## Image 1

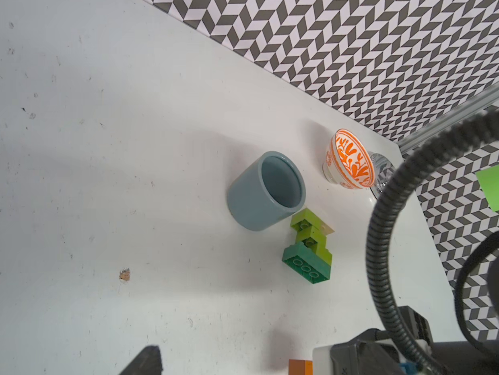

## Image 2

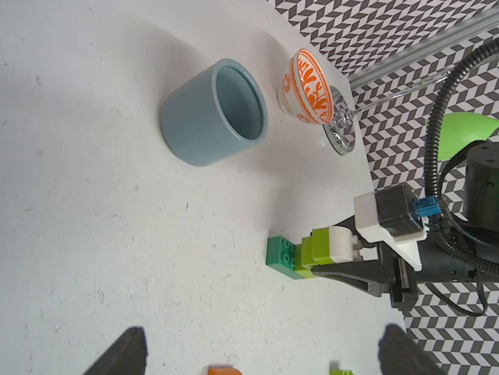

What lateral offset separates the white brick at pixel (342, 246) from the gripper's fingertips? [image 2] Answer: Right 101 millimetres.
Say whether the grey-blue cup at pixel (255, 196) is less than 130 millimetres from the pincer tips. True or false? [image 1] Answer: False.
